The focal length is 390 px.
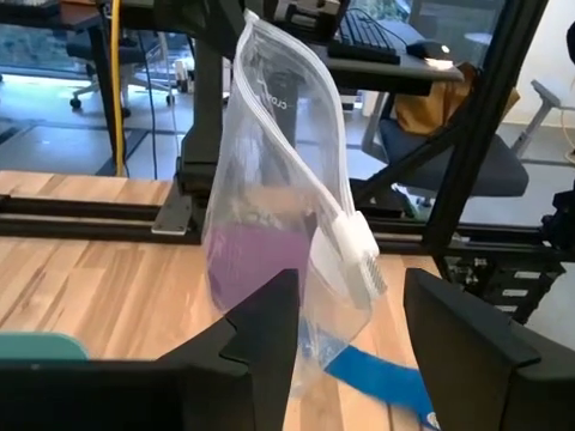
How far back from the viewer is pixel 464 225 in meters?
0.662

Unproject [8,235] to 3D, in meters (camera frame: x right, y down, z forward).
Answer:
(-0.415, 0.029, 0.591)

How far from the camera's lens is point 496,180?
4.133 feet

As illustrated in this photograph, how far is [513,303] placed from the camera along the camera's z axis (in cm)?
68.7

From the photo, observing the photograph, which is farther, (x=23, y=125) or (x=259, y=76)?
(x=23, y=125)

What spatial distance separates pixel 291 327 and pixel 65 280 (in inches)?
21.18

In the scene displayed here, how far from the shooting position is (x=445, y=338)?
0.075m

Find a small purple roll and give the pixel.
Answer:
(260,259)

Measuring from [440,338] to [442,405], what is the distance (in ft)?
0.046

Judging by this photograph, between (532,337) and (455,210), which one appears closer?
(532,337)

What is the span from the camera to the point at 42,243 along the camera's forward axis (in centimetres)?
58.7

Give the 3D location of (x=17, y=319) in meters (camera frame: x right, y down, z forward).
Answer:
(-0.325, 0.125, 0.477)

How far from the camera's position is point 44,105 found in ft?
9.232

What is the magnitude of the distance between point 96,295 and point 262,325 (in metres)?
0.515

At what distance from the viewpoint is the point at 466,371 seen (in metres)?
0.067

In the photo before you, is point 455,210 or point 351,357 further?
point 455,210

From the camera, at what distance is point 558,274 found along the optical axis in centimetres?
64.1

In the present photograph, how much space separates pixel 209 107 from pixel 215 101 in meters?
0.012
